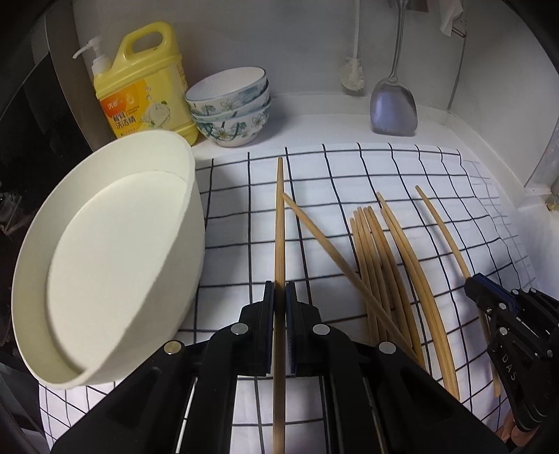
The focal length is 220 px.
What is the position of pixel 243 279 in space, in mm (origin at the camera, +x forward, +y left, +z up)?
(178, 31, -39)

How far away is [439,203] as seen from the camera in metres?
0.21

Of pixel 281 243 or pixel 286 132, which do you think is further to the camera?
pixel 286 132

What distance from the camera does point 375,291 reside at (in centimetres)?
16.3

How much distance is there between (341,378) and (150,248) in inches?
7.43

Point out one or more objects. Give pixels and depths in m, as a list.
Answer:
- yellow detergent bottle [147, 91]: 0.202 m
- large cream oval basin [105, 251]: 0.175 m
- brush [353, 73]: 0.275 m
- loose chopstick [325, 244]: 0.193 m
- metal spatula [395, 105]: 0.254 m
- black grid [349, 182]: 0.236 m

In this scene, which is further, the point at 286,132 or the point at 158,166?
the point at 286,132

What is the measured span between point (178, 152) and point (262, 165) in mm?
101

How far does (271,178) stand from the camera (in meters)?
0.24

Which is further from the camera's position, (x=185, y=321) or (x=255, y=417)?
(x=185, y=321)

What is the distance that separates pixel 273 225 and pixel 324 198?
0.210ft

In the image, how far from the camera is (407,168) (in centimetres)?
24.0

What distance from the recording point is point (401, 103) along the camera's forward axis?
0.25 meters

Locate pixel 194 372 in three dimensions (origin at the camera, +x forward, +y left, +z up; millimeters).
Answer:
(61, 31, -50)

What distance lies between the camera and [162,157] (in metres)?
0.22

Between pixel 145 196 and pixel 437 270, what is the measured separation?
328 millimetres

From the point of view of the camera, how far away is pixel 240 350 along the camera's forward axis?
0.07 m

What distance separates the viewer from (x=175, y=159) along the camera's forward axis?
0.672ft
